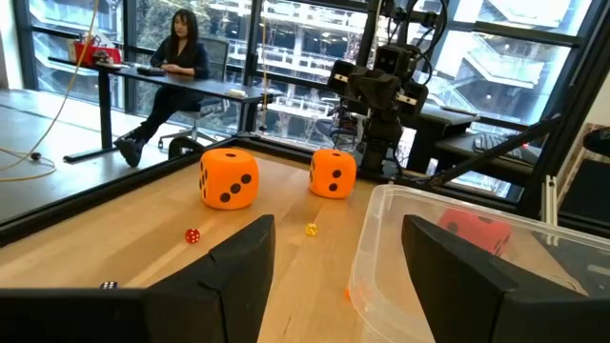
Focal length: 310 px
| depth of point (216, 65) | 2638 mm |
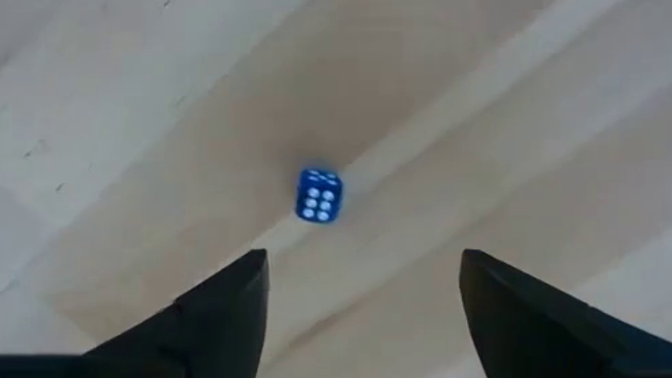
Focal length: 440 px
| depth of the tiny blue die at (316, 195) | 141 mm |
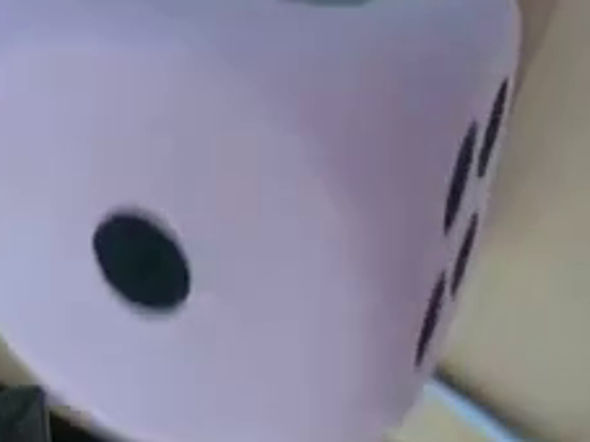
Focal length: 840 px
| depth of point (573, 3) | 156 mm |
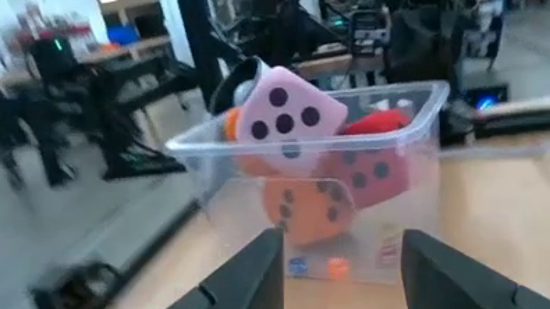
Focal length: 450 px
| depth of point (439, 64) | 531 mm |
